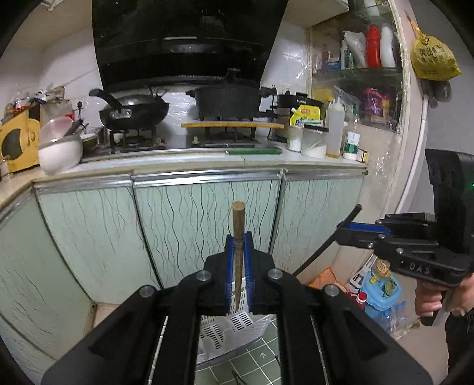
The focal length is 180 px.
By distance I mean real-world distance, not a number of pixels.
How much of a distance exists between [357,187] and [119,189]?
890 mm

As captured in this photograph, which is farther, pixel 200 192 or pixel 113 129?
pixel 113 129

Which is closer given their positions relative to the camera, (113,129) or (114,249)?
(114,249)

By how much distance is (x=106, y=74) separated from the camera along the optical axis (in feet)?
1.981

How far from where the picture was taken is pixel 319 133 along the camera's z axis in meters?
0.604

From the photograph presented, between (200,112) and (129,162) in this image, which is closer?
(129,162)

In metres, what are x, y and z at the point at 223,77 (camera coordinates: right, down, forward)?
(-0.071, -0.641, 0.830)

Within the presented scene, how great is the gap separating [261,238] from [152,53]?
0.978 metres

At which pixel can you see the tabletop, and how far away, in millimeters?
[266,160], 530 millimeters

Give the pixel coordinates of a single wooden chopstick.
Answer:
(238, 228)

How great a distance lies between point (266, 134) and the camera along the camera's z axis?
102.8cm

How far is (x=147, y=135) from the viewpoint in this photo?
2.426 ft

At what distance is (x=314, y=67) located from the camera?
0.887 metres

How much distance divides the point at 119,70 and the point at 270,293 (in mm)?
1070

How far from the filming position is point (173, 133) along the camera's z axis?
953 mm

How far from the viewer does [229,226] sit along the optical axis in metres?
0.595

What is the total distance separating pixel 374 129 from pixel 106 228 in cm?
109.4

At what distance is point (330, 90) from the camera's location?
0.834 metres

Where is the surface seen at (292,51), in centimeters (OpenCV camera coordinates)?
(35.9, -93.0, 85.9)
